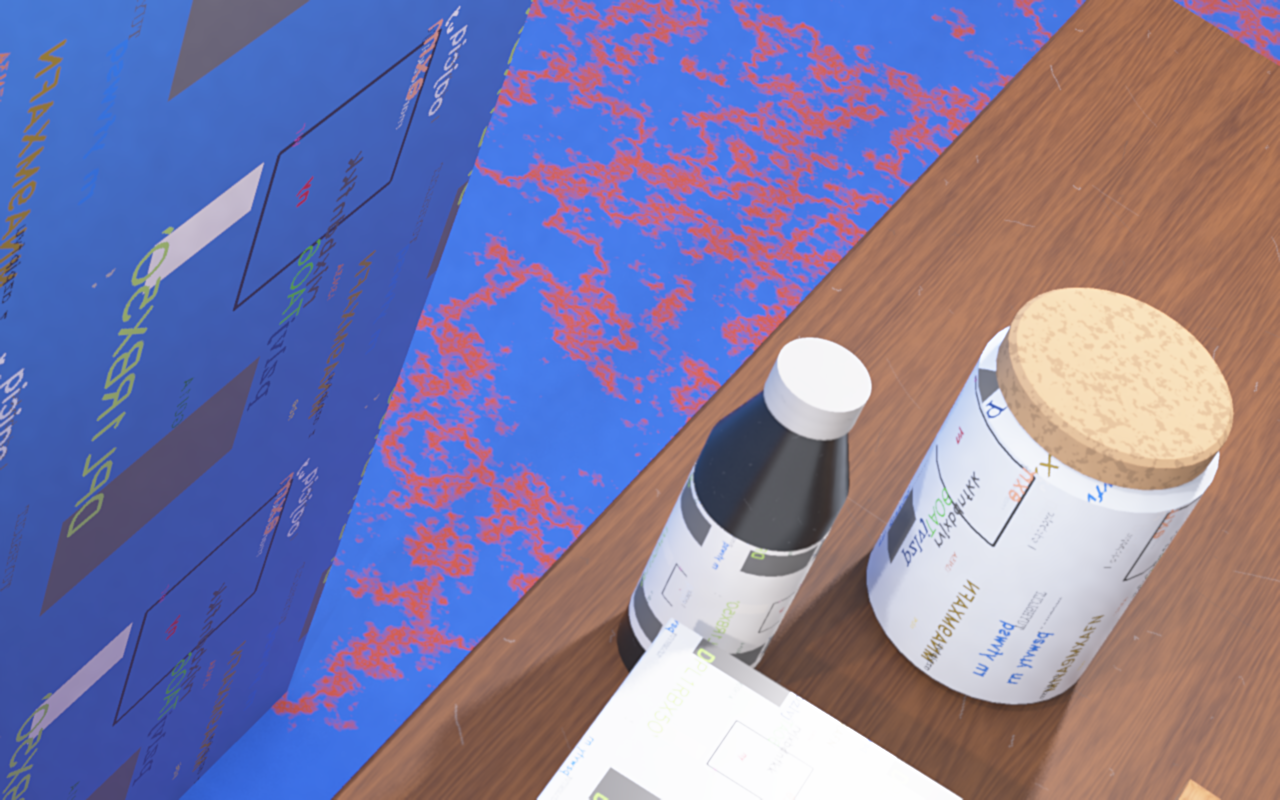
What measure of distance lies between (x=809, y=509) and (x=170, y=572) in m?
0.754

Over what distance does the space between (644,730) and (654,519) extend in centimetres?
15.6

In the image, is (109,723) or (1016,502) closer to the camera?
(1016,502)

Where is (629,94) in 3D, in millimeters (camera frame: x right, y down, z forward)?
(-9, -265, 2513)

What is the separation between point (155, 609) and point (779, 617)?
28.65 inches

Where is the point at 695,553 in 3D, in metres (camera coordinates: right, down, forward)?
(0.018, 0.048, 0.913)

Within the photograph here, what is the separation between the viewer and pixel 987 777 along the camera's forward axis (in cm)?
97.6

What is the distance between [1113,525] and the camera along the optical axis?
0.926m

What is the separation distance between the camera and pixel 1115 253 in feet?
3.903

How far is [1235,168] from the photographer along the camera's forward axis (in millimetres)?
1255

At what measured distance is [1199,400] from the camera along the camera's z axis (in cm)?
93.8

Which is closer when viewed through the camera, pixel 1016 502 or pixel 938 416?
pixel 1016 502

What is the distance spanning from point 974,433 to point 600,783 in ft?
0.600

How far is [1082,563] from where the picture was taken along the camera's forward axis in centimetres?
93.9

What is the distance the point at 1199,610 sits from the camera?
3.484ft

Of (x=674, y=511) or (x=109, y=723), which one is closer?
(x=674, y=511)

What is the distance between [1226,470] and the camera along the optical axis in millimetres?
1119
